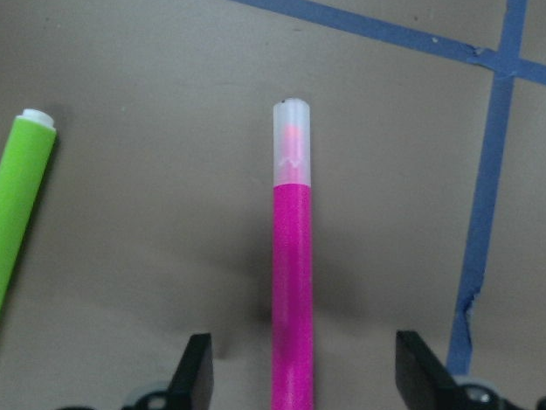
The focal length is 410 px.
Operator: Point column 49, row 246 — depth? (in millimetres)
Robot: 165
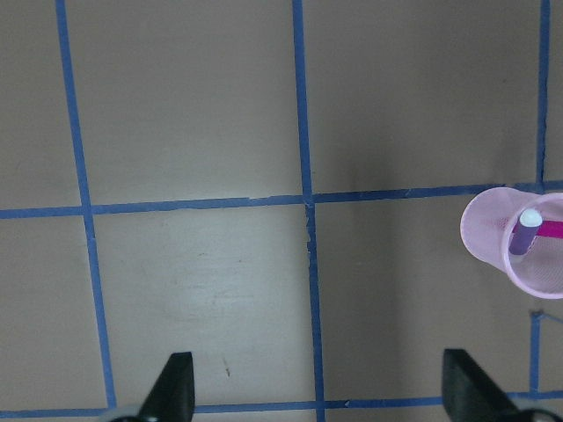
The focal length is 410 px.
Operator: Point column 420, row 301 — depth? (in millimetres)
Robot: 448
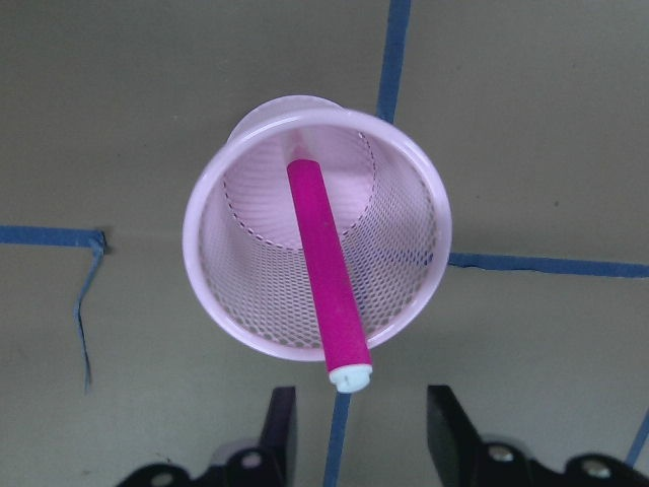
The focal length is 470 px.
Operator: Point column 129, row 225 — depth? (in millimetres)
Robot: 246
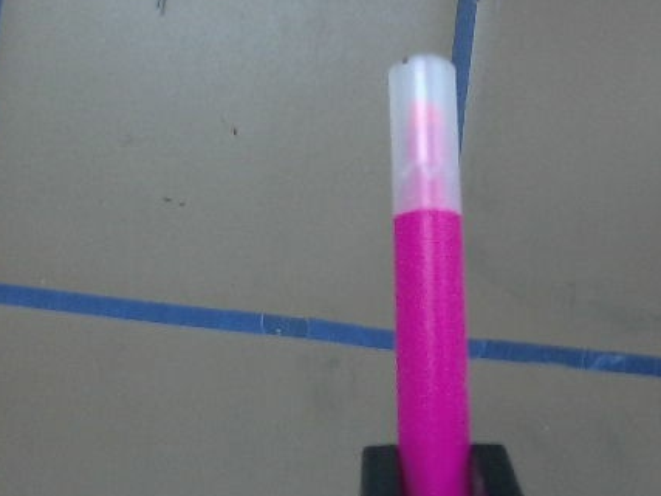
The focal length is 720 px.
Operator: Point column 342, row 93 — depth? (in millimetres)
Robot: 366
